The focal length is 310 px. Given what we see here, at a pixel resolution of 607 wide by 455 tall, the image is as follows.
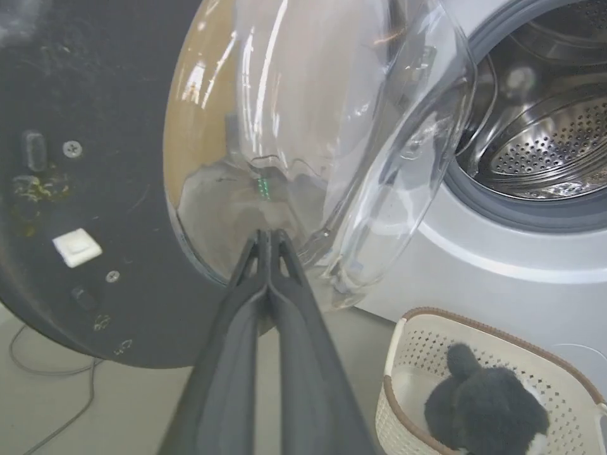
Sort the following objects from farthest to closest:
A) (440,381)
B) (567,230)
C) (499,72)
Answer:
(499,72) → (440,381) → (567,230)

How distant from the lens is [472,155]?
827 mm

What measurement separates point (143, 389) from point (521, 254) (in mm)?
700

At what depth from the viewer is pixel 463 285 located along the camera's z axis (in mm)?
582

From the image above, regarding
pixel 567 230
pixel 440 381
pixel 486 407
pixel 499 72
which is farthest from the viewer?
pixel 499 72

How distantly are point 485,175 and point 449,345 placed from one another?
18.66 inches

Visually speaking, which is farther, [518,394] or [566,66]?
[566,66]

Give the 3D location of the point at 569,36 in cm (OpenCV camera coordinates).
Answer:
(51.1, -36.7, 59.7)

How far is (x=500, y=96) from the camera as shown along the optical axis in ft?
2.415

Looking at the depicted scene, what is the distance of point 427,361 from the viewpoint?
24.09 inches

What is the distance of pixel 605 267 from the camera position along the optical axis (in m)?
0.489

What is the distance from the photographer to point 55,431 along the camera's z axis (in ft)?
1.570

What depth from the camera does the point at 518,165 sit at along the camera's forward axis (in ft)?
2.570

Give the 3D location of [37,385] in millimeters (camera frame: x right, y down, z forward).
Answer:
(-503, 303, 534)

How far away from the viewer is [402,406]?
58.0cm

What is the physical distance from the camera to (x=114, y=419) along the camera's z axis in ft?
1.665

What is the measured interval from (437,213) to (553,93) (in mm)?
436

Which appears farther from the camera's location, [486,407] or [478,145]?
[478,145]

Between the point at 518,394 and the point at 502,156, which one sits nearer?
the point at 518,394

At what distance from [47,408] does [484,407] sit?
70.0cm

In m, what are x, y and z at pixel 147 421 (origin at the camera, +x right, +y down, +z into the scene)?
(-0.268, 0.335, 0.512)

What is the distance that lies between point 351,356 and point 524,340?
12.44 inches

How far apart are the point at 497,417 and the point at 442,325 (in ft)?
0.615
